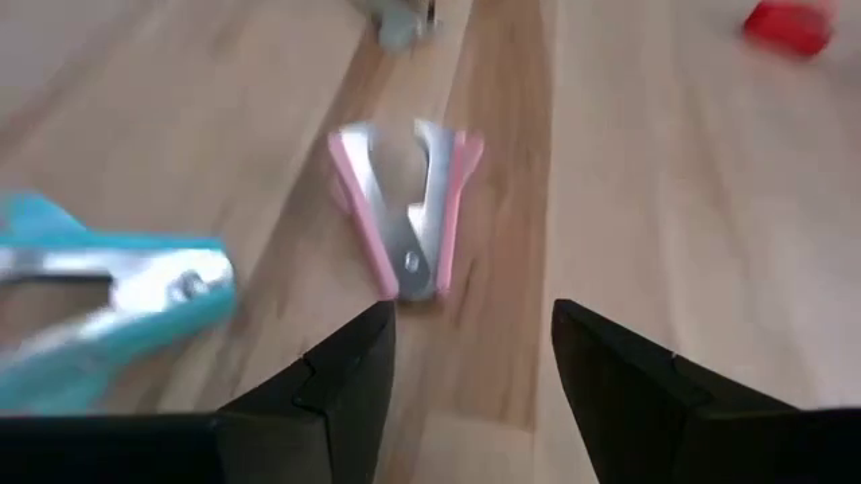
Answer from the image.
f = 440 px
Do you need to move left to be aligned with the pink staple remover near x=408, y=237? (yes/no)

yes

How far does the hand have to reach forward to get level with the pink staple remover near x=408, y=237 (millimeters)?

about 25 millimeters

